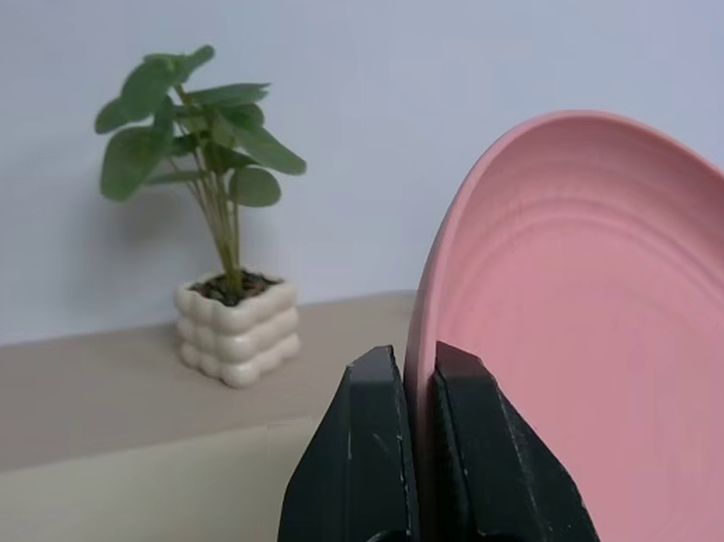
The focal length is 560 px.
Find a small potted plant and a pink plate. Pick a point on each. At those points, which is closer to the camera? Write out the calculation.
Small potted plant: at (208, 139), depth ~ 44.5 cm
Pink plate: at (627, 294), depth ~ 17.4 cm
Depths: 17.4 < 44.5
Answer: pink plate
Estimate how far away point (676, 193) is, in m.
0.180
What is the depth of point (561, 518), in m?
0.062
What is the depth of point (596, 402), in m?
0.148
